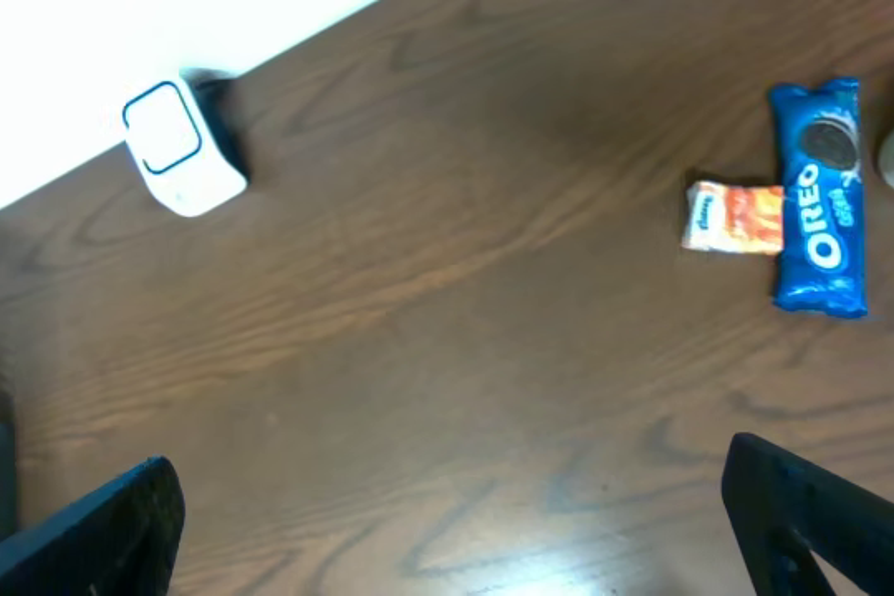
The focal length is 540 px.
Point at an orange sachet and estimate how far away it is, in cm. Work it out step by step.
Position in the image: (735, 216)
Opposite edges: (731, 253), (736, 186)
Size in pixels = √((736 - 731)² + (253 - 186)²) = 67 px
True size ≈ 5.5 cm
Depth = focal length · true size / size in pixels = 540 · 5.5 / 67 = 44.3 cm
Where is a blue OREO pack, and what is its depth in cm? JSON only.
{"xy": [821, 197], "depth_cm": 42.2}
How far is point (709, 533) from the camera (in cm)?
41.5
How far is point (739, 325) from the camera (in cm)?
44.3
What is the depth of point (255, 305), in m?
0.571
